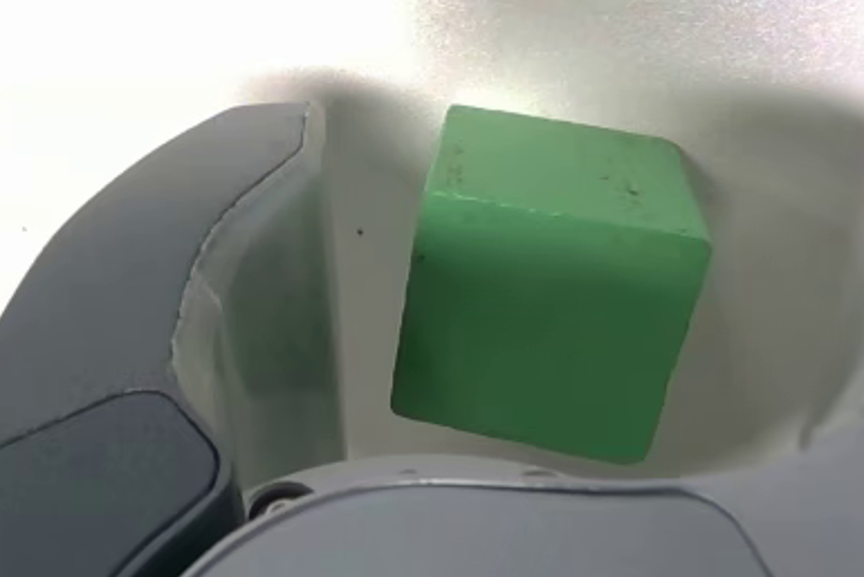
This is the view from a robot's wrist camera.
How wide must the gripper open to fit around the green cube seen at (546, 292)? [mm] 39mm
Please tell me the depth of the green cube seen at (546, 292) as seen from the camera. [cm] 12.4cm
